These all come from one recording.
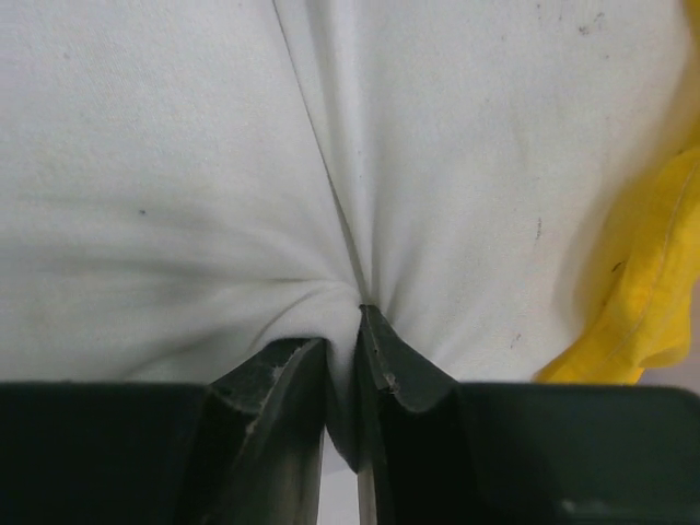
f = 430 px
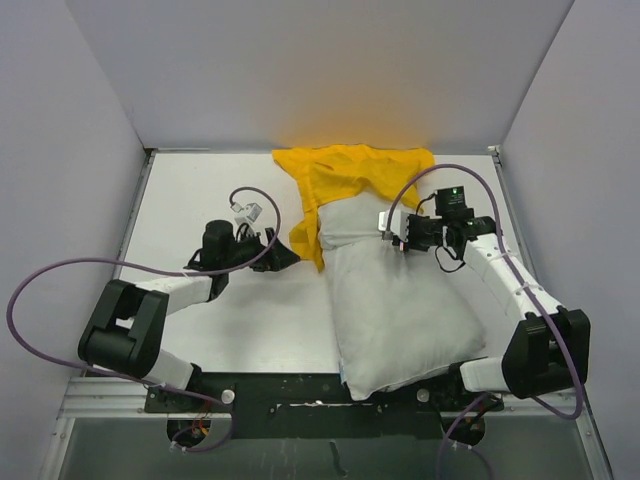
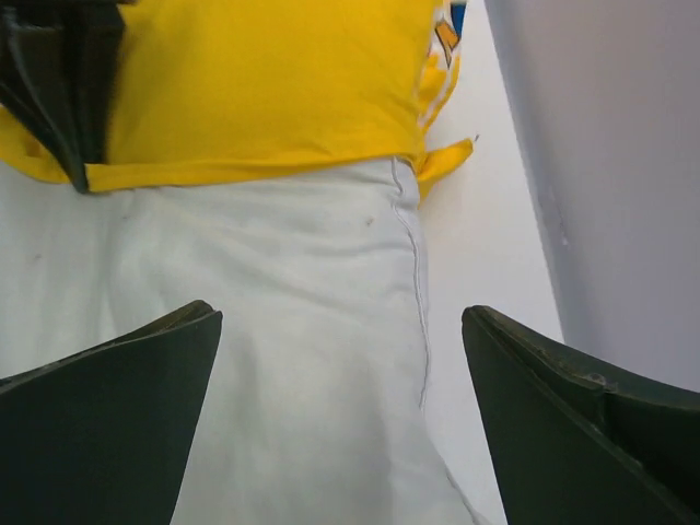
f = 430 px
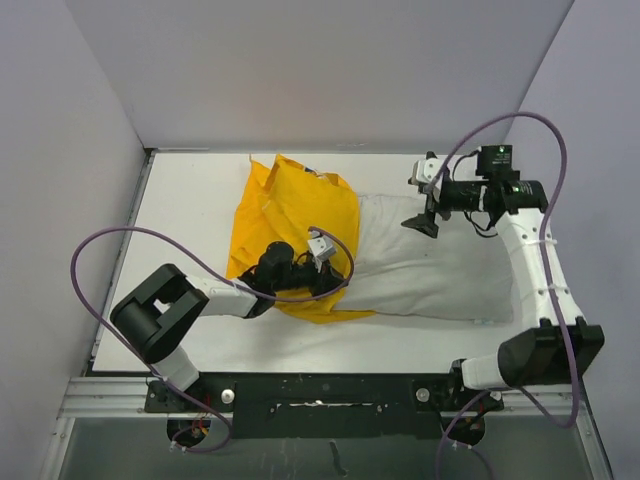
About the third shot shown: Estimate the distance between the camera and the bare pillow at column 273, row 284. 10.2 in.
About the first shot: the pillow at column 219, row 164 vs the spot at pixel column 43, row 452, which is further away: The pillow at column 219, row 164.
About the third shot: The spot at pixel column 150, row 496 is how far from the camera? 3.9 in.
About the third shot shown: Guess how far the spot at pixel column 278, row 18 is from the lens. 10.6 in.
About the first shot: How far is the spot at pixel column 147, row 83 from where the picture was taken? 4.1 in.
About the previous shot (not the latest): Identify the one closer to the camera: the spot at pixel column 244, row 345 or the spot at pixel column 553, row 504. The spot at pixel column 553, row 504.
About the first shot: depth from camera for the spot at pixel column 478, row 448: 1.2 in.
